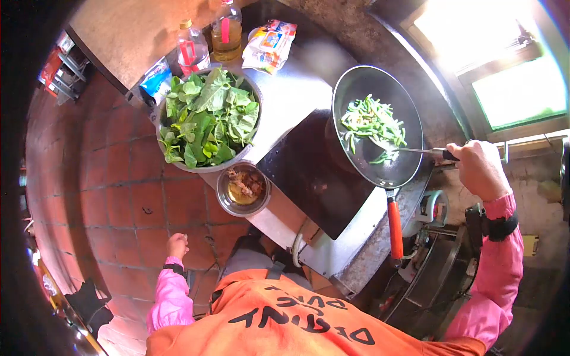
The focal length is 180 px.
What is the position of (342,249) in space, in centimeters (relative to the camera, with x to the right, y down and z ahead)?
(17.2, 27.7, 67.1)

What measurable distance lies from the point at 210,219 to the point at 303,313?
1153 mm

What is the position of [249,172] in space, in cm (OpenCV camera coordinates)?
(-15.5, -2.2, 56.3)

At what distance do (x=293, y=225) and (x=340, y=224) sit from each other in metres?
0.158

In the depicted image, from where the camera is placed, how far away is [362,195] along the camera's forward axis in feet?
1.951

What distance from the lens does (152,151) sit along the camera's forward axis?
102.7cm

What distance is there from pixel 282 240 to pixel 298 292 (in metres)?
0.296

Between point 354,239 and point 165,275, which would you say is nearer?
point 165,275

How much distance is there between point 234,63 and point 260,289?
2.395ft

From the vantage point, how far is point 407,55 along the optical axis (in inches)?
16.57

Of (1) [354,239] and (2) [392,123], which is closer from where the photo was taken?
(2) [392,123]

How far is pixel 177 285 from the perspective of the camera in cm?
31.6

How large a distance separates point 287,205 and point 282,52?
50.0 cm

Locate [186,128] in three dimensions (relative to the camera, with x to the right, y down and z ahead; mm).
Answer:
(-293, -134, 401)

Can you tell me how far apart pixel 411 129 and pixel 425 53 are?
0.959ft

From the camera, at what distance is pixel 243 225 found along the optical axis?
1.214 meters

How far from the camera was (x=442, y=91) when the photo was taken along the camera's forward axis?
432 millimetres

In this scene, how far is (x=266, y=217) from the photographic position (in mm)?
586

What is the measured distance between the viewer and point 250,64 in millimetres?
461

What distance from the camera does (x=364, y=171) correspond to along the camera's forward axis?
0.481 metres
